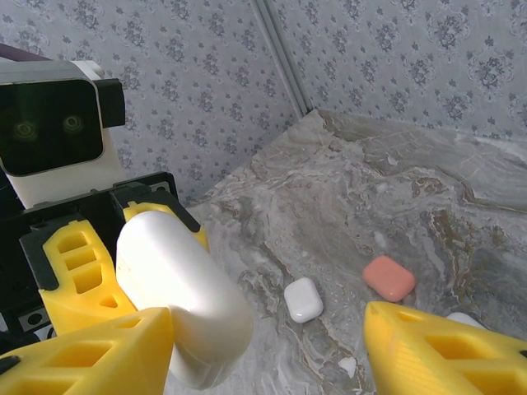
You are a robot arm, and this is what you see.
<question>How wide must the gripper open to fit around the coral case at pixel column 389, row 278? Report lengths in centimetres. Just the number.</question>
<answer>5.7</answer>
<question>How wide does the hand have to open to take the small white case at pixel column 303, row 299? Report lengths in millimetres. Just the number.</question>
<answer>44</answer>
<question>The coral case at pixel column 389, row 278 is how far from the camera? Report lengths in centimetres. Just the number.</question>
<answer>38.4</answer>
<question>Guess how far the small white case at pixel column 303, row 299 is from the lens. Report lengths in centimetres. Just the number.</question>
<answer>41.5</answer>
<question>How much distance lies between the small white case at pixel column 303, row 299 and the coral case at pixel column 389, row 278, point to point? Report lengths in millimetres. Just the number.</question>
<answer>109</answer>
